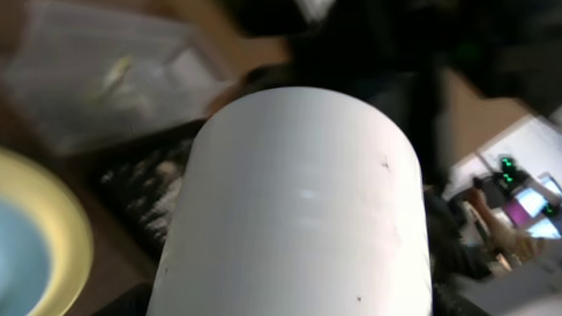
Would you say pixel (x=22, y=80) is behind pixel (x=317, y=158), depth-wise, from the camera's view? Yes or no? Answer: yes
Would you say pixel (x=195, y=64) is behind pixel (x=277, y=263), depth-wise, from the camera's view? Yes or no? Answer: yes
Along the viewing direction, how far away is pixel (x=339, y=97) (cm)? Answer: 9.6
